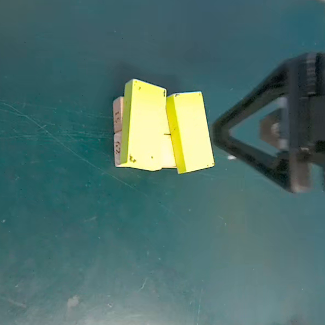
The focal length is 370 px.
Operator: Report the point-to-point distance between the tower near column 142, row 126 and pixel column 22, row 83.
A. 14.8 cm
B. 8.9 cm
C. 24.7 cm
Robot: B.
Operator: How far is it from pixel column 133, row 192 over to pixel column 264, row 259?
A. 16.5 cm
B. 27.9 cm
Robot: A.
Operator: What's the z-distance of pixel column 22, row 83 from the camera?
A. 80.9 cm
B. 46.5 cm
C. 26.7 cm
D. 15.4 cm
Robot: C.
